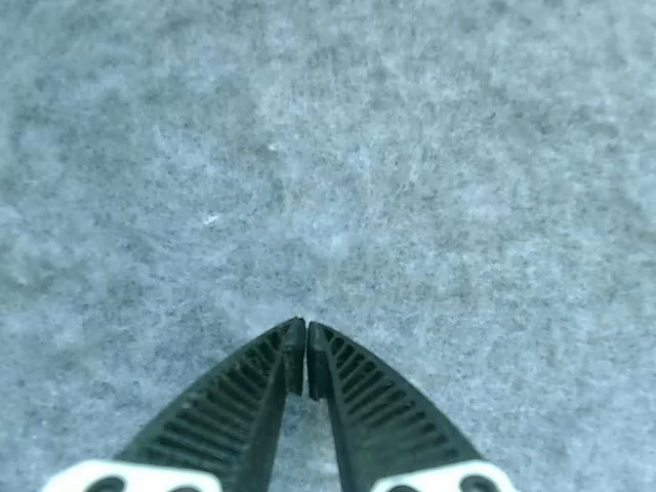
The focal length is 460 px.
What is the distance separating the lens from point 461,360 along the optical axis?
0.433 ft

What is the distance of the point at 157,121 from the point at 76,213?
0.123ft

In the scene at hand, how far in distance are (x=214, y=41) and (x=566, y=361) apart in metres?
0.144

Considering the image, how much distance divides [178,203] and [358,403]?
3.30 inches

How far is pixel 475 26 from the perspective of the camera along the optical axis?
146 millimetres

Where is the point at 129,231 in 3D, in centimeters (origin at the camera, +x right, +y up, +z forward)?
(-6.3, 0.5, 14.0)

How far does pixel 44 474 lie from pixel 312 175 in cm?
11.5

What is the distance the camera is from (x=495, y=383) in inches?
5.15

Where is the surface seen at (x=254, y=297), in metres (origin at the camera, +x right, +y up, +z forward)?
(-0.025, -0.015, 0.136)

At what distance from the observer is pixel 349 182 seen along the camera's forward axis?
0.459 ft

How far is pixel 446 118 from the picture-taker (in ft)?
0.466

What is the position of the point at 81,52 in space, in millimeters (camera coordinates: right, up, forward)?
(-83, 62, 149)

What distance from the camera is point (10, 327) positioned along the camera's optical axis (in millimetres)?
137

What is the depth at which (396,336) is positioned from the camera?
0.133 meters

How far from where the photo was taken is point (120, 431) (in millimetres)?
132

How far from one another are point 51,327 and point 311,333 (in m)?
0.079

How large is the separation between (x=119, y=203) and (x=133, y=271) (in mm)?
21

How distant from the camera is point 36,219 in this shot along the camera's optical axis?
0.141 meters
